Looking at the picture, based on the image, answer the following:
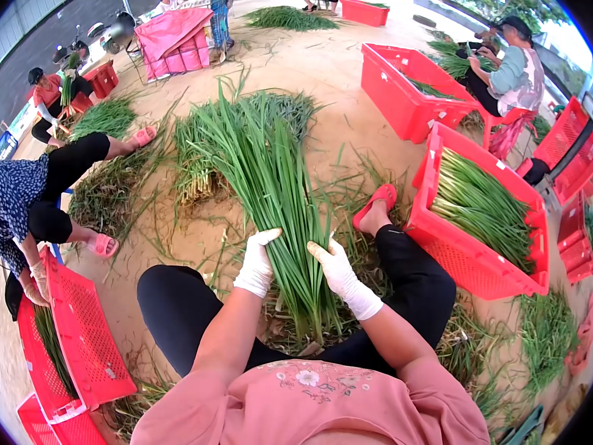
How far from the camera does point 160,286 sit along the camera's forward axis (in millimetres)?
354

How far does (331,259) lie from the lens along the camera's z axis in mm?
403

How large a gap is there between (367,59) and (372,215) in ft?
2.984

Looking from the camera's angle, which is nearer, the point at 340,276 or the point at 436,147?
the point at 340,276

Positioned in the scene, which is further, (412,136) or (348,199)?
(412,136)

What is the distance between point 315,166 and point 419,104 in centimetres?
54.2

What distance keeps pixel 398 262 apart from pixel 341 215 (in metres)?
0.334

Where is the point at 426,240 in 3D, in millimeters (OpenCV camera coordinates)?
(393, 54, 603)

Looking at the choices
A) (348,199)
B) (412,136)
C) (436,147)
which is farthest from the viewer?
(412,136)

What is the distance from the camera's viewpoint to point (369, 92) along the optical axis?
1125mm

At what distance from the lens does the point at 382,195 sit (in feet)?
2.587

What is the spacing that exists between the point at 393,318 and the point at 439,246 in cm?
36.4

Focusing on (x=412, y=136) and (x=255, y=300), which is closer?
(x=255, y=300)

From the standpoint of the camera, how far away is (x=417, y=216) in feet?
1.745

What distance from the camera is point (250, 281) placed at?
15.84 inches

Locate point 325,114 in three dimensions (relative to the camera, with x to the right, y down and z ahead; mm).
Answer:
(154, -549, 1067)

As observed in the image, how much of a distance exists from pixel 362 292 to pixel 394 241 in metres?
0.276

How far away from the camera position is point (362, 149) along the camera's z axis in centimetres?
96.5

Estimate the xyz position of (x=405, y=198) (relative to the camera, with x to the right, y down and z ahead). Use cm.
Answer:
(45.4, -10.0, 86.4)

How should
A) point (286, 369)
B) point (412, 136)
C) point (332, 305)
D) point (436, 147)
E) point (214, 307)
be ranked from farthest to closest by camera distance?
point (412, 136), point (436, 147), point (332, 305), point (214, 307), point (286, 369)

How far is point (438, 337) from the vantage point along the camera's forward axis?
0.386 meters

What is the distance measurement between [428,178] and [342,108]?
74.5 centimetres

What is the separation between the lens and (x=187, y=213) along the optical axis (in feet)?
2.728
